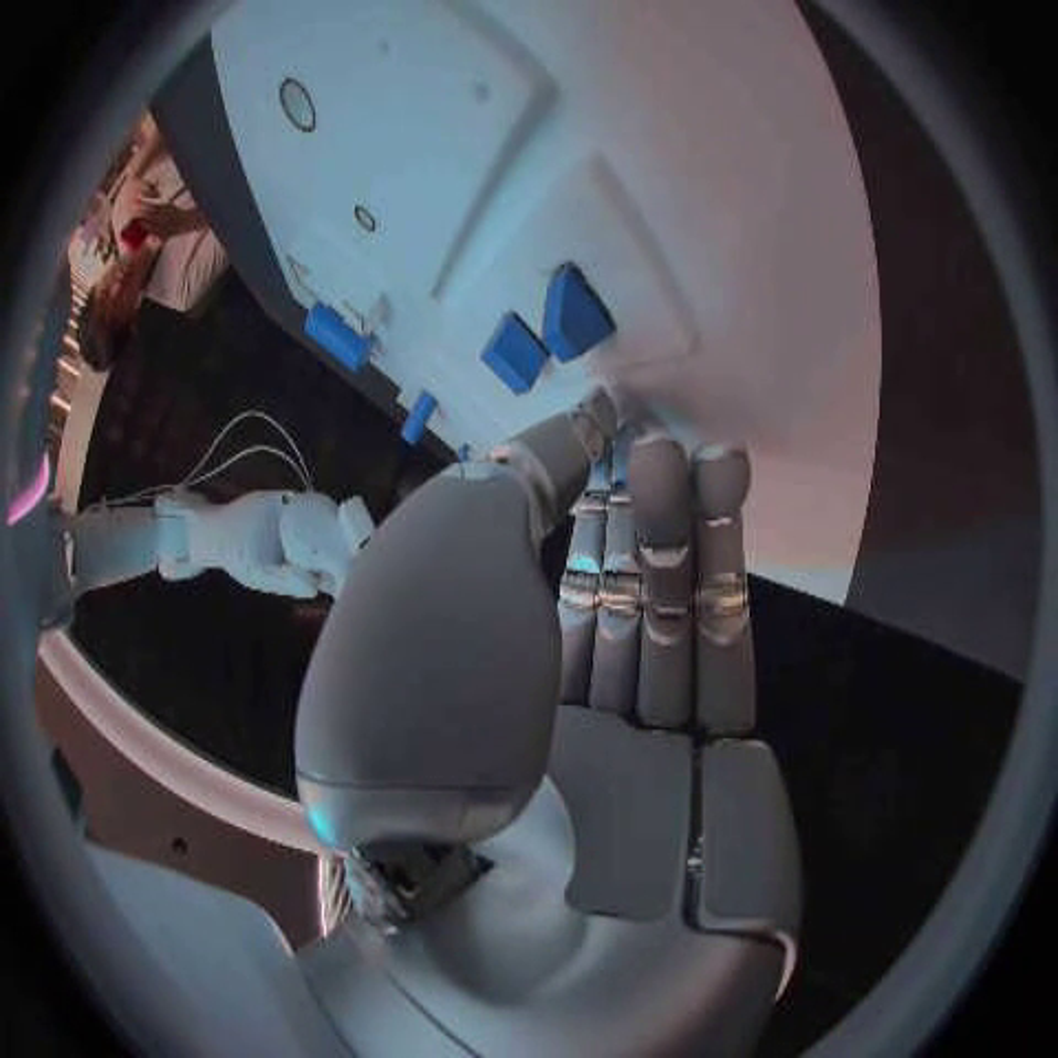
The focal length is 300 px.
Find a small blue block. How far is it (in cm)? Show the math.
Position in the image: (574, 318)
Opposite edges: (548, 285), (590, 348)
Size in the image = √((590 − 548)² + (348 − 285)²) = 76 px
Actual size ≈ 2.0 cm
Depth = focal length × actual size / size in the image = 300 × 2.0 / 76 = 7.9 cm
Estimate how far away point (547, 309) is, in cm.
7.7
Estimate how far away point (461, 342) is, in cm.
15.0
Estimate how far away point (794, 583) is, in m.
0.14
